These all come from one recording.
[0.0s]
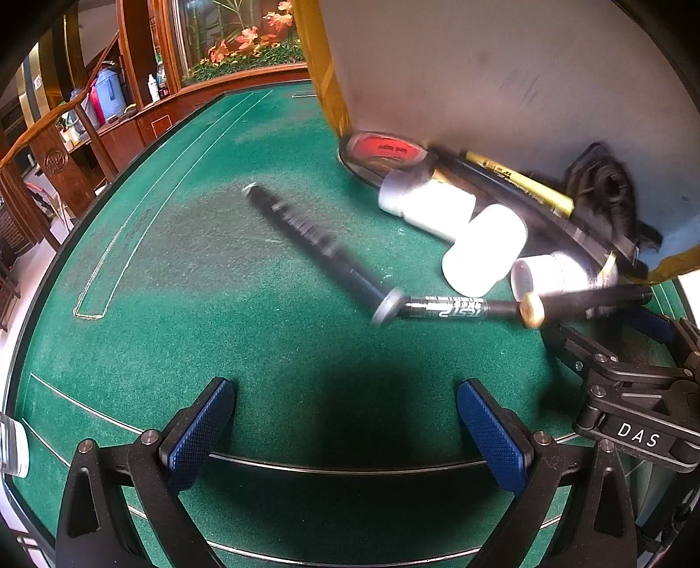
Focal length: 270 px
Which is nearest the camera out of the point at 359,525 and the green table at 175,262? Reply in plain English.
The point at 359,525.
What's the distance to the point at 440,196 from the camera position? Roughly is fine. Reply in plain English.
About 15 cm.
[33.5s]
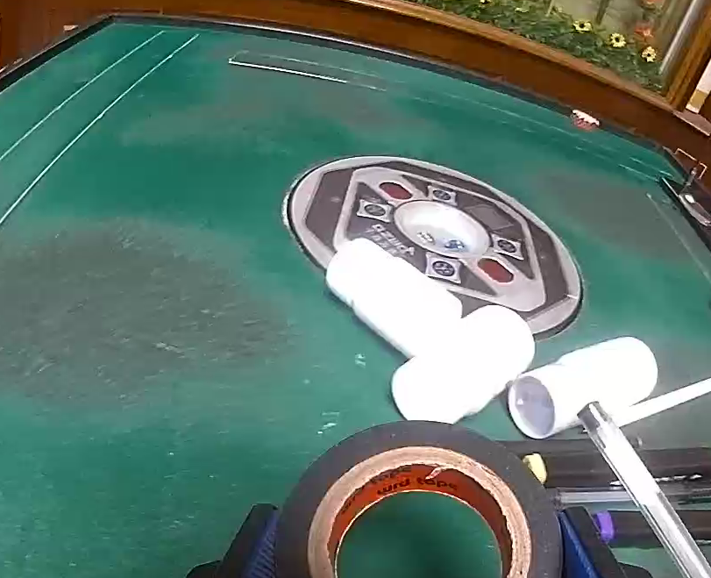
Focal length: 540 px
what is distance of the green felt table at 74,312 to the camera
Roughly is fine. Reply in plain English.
Approximately 22 cm.
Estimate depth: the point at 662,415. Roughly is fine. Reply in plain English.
26 cm or so.
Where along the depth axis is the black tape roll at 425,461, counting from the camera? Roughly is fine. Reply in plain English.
11 cm, roughly.
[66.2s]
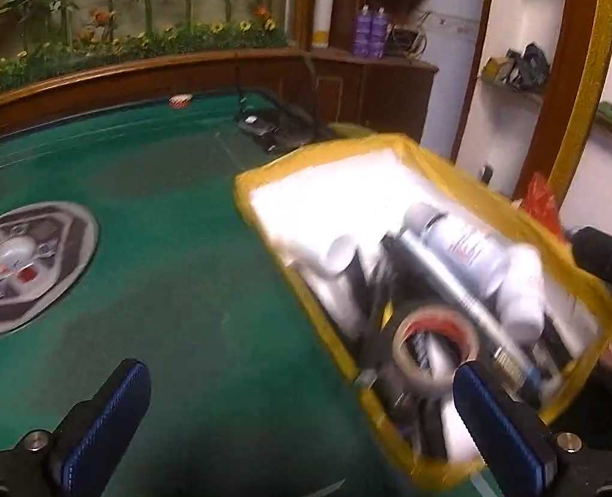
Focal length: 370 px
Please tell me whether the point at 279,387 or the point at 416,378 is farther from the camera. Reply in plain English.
The farther one is the point at 279,387.
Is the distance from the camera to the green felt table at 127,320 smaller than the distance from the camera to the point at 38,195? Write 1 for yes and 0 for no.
1
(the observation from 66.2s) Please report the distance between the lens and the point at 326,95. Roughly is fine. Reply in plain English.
143 cm.
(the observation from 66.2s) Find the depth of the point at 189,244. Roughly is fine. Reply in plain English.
Looks like 30 cm.
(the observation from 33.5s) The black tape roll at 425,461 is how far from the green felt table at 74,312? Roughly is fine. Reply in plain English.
The distance is about 18 cm.
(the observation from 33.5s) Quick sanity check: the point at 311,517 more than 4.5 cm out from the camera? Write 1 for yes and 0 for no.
1
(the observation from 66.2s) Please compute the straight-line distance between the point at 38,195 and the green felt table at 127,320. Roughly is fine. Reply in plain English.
Estimated: 26 cm.
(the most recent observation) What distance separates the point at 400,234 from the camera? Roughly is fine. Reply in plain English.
Close to 25 cm.
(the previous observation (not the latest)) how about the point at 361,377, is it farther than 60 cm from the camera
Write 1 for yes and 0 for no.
0
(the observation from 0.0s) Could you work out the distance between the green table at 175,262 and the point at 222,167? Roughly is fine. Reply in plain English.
~13 cm
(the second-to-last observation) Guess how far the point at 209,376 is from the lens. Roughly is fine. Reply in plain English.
Close to 21 cm.
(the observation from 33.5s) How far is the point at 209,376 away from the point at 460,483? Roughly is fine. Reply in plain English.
I'd say 13 cm.
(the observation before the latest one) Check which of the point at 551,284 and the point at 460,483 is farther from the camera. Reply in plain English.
I'd go with the point at 551,284.
